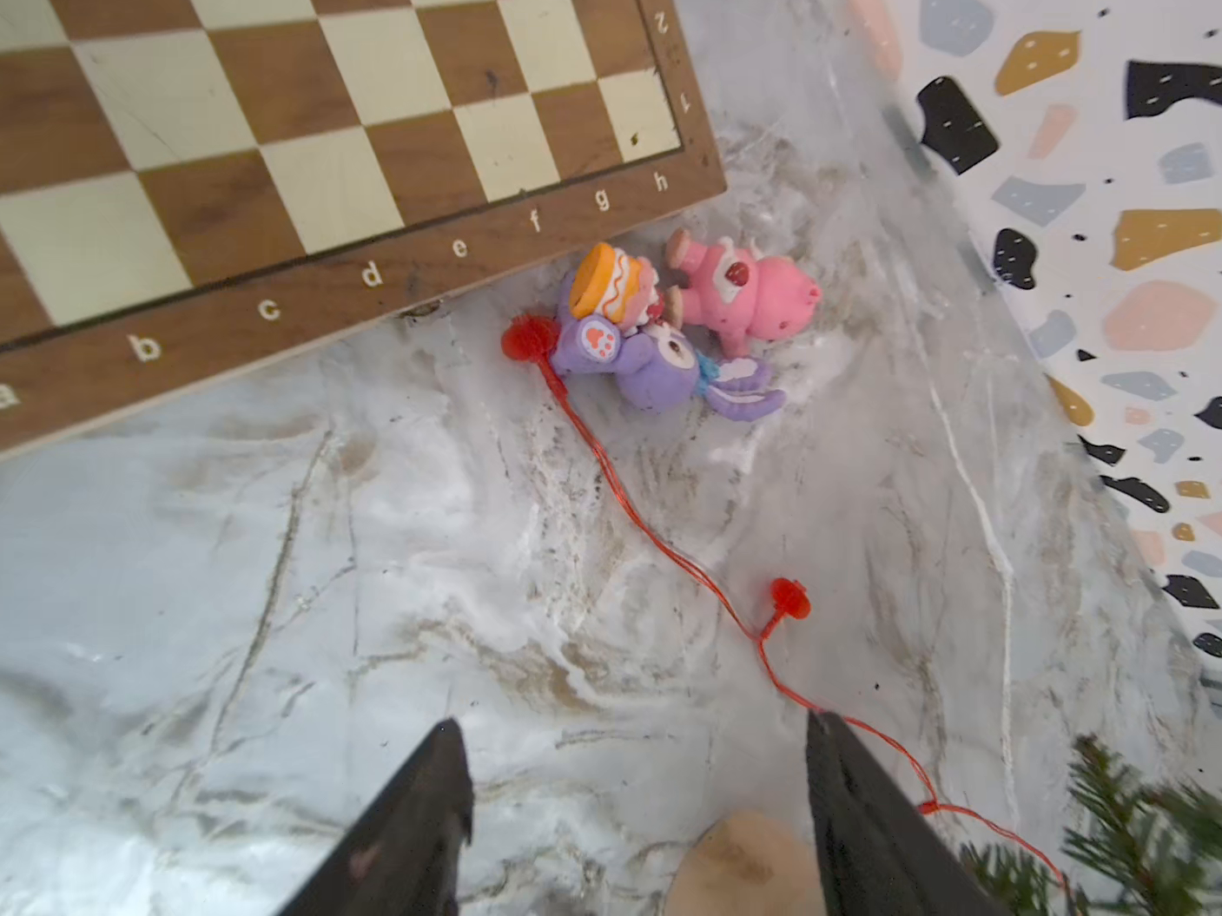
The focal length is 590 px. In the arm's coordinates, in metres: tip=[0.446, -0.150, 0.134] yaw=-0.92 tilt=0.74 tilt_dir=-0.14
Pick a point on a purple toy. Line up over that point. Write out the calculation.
Purple toy: at (656, 364)
Going straight down, the gripper lands at: (446, 586)
Offset right in the image ≈ 0.061 m
Offset up in the image ≈ 0.070 m
Image right, in the arm's axes = (cos(yaw), sin(yaw)) = (cos(-0.92), sin(-0.92)) = (0.606, -0.796)
Image up, in the arm's axes = (-sin(yaw), cos(yaw)) = (0.796, 0.606)
Move = offset right × image right + offset up × image up = 0.061 × (0.606, -0.796) + 0.070 × (0.796, 0.606) = (0.093, -0.006) m
Goal = tip + move = (0.446, -0.150) + (0.093, -0.006) = (0.539, -0.156) m
Distance to move = √(0.093² + (-0.006)²) = 0.093 m
Lined up to begin with (within 0.02 m)? 0.093 ≥ 0.02, so no
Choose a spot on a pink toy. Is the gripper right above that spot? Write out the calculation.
Pink toy: at (754, 295)
Going straight down, the gripper lands at: (446, 586)
Offset right in the image ≈ 0.110 m
Offset up in the image ≈ 0.098 m
Image right, in the arm's axes = (cos(yaw), sin(yaw)) = (cos(-0.92), sin(-0.92)) = (0.606, -0.796)
Image up, in the arm's axes = (-sin(yaw), cos(yaw)) = (0.796, 0.606)
Move = offset right × image right + offset up × image up = 0.110 × (0.606, -0.796) + 0.098 × (0.796, 0.606) = (0.145, -0.028) m
Goal = tip + move = (0.446, -0.150) + (0.145, -0.028) = (0.591, -0.178) m
Distance to move = √(0.145² + (-0.028)²) = 0.148 m
Lined up (within 0.02 m)? 0.148 ≥ 0.02, so no
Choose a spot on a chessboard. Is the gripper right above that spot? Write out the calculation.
Chessboard: at (204, 115)
Going straight down, the gripper lands at: (446, 586)
Offset right in the image ≈ -0.065 m
Offset up in the image ≈ 0.119 m
Image right, in the arm's axes = (cos(yaw), sin(yaw)) = (cos(-0.92), sin(-0.92)) = (0.606, -0.796)
Image up, in the arm's axes = (-sin(yaw), cos(yaw)) = (0.796, 0.606)
Move = offset right × image right + offset up × image up = -0.065 × (0.606, -0.796) + 0.119 × (0.796, 0.606) = (0.055, 0.124) m
Goal = tip + move = (0.446, -0.150) + (0.055, 0.124) = (0.501, -0.026) m
Distance to move = √(0.055² + 0.124²) = 0.136 m
Lined up (within 0.02 m)? 0.136 ≥ 0.02, so no
